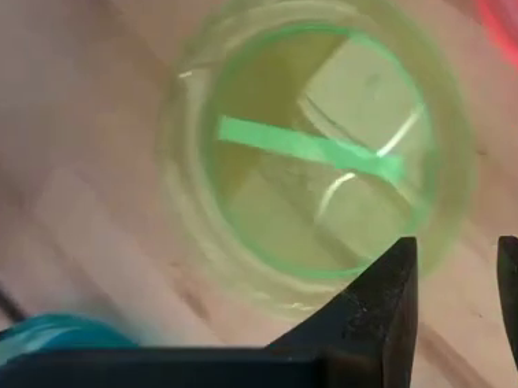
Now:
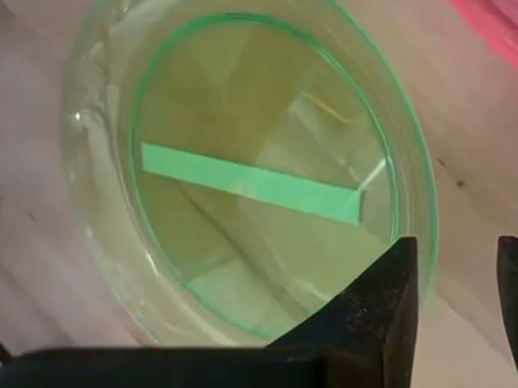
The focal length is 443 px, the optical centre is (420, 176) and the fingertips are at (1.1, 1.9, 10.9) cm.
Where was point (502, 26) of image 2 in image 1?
out of view
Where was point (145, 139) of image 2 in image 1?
[227, 113]
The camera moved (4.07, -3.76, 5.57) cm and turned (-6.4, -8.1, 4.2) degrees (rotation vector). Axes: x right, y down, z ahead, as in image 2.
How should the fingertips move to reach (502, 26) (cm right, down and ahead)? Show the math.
Match in image 1: out of view, so can't triangulate
Depth ≈ 12.0 cm
Right of the camera = (x - centre x) · depth / focal length = (502 - 420) · 12.0 / 443 = 2.2 cm
Down from the camera = (y - centre y) · depth / focal length = (26 - 176) · 12.0 / 443 = -4.1 cm
Offset = (right, down, depth) - fingertips = (2.2, -4.1, 12.0) - (1.1, 1.9, 10.9) = (1.1, -6.0, 1.1) cm
Between the fingers? no
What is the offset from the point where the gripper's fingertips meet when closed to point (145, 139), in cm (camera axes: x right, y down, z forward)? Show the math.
Match in image 1: (227, 113)
Lens distortion: small
With the camera's turn undone = (227, 113) rotated by (6.4, 8.1, -4.2) degrees = (289, 78)
Shift in x = 289 - 145 = 144 px
Pixels from centre = 289 - 420 = -131 px
Depth = (focal length · move right - pixels from centre · move ahead) / shift = (443 · 4.07 - (-131) · 5.57) / 144 = (1803.01 - (-729.67)) / 144 = 2532.68 / 144 = 17.6 cm
Right of the camera = (x - centre x) · depth / focal length = (145 - 420) · 17.6 / 443 = -10.9 cm
Down from the camera = (y - centre y) · depth / focal length = (139 - 176) · 17.6 / 443 = -1.5 cm
Offset = (right, down, depth) - fingertips = (-10.9, -1.5, 17.6) - (1.1, 1.9, 10.9) = (-12.0, -3.4, 6.7) cm
Between the fingers? no
